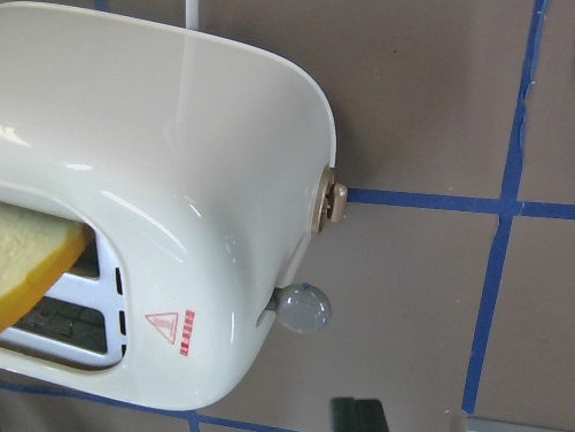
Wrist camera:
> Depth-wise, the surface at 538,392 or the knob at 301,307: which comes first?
The knob at 301,307.
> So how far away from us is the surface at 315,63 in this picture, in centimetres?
30.3 cm.
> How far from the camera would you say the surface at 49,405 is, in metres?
0.549 m.
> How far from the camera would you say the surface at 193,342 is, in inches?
8.1 in.
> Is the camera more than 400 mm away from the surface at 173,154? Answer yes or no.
No.
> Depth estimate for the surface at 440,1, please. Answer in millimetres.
270 mm.
